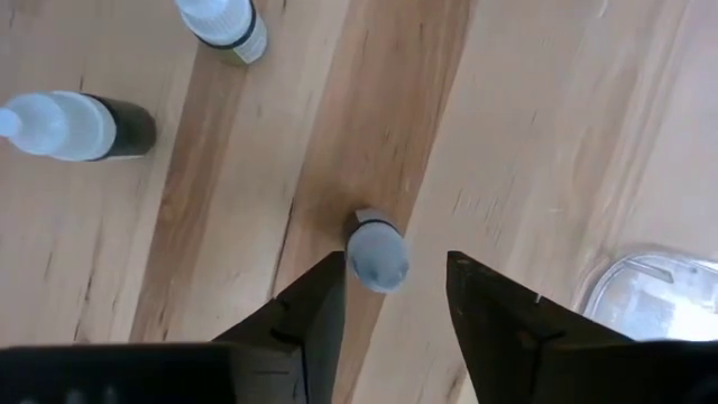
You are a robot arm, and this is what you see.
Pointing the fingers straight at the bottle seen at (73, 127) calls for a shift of 8.2 centimeters to the left and 4.2 centimeters up.
